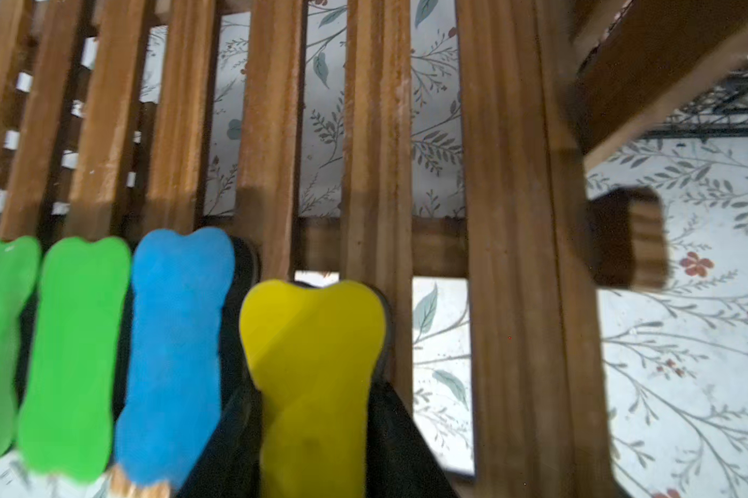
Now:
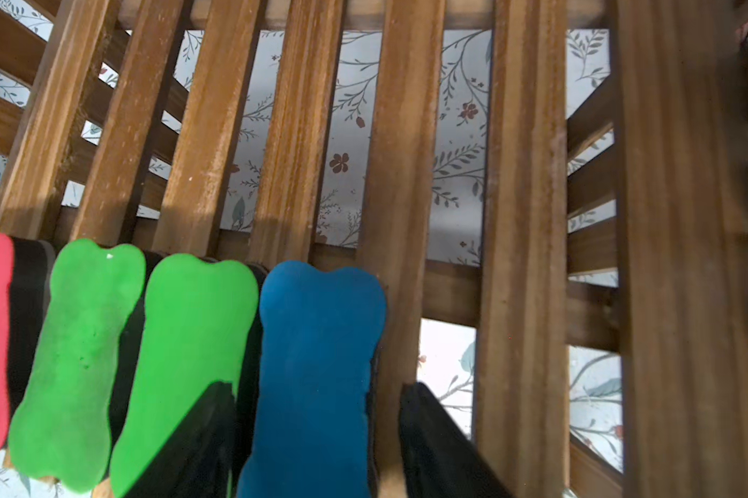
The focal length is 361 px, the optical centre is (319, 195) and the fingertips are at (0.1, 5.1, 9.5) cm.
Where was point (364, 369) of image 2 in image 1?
[217, 317]
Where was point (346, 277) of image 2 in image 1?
[202, 237]
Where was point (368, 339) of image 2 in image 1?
[219, 289]
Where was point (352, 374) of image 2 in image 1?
[206, 323]
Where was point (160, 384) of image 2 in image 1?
[52, 355]
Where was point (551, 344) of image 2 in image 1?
[399, 277]
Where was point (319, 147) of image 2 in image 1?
[199, 126]
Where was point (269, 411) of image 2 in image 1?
[140, 365]
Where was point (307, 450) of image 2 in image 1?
[170, 393]
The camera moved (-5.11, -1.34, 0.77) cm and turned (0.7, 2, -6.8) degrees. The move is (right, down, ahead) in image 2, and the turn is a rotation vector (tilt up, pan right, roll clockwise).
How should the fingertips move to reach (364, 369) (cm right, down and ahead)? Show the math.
Match in image 1: (217, 317)
Lens distortion: small
Corrected for the turn = (217, 317) rotated by (-0.7, -2, 6.8) degrees = (189, 309)
Disparity in x = 189 − 364 = -175 px
Pixels from centre = 189 − 319 = -130 px
Depth = (focal length × move right − pixels from centre × move ahead) ÷ disparity = (361 × (-5.11) − (-130) × 0.77) ÷ (-175) = (-1844.71 − (-100.1)) ÷ (-175) = -1744.61 ÷ (-175) = 10.0 cm
Right of the camera ≈ 1.2 cm
Down from the camera ≈ 4.5 cm
From the fingertips = (right, down, depth) − fingertips = (1.2, 4.5, 10.0) − (0.1, 5.1, 9.5) = (1.1, -0.6, 0.5) cm
Between the fingers? maybe
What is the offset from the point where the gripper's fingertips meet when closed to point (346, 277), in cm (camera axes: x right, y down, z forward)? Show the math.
Match in image 1: (202, 237)
Lens distortion: small
Corrected for the turn = (202, 237) rotated by (-0.7, -2, 6.8) degrees = (183, 227)
Disparity in x = 183 − 346 = -163 px
Pixels from centre = 183 − 319 = -136 px
Depth = (focal length × move right − pixels from centre × move ahead) ÷ disparity = (361 × (-5.11) − (-136) × 0.77) ÷ (-163) = (-1844.71 − (-104.72)) ÷ (-163) = -1739.99 ÷ (-163) = 10.7 cm
Right of the camera = (x − centre x) × depth ÷ focal length = (346 − 319) × 10.7 ÷ 361 = 0.8 cm
Down from the camera = (y − centre y) × depth ÷ focal length = (277 − 195) × 10.7 ÷ 361 = 2.4 cm
From the fingertips = (right, down, depth) − fingertips = (0.8, 2.4, 10.7) − (0.1, 5.1, 9.5) = (0.7, -2.7, 1.2) cm
Between the fingers? no
